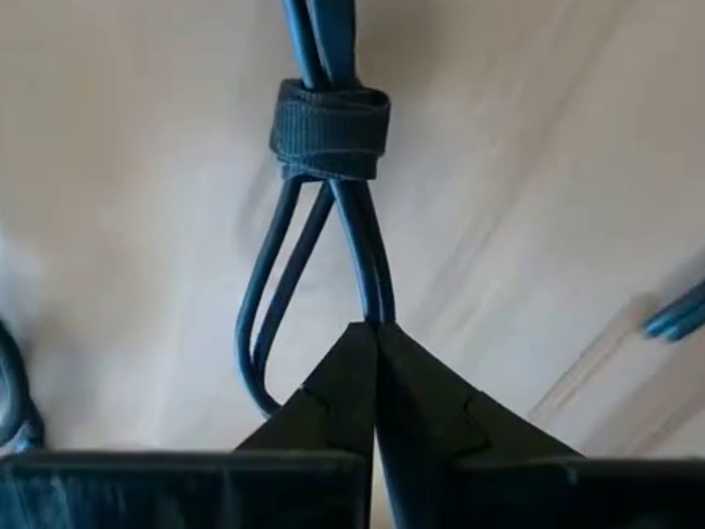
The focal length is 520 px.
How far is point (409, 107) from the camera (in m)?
0.112
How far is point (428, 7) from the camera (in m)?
0.100
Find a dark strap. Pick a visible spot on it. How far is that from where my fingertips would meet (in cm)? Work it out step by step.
Where the fingertips would meet: pixel (376, 358), depth ~ 11.0 cm
Dark strap: pixel (330, 128), depth ~ 9.6 cm
Ahead = object depth - fingertip depth = 9.6 - 11.0 = -1.4 cm
Right of the fingertips ~ -1.0 cm
Down from the fingertips ~ -4.5 cm
Straight-line distance = sqrt(ahead**2 + right**2 + down**2) = sqrt((-1.4)**2 + (-1.0)**2 + (-4.5)**2) = 4.8 cm
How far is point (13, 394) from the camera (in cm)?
14.3
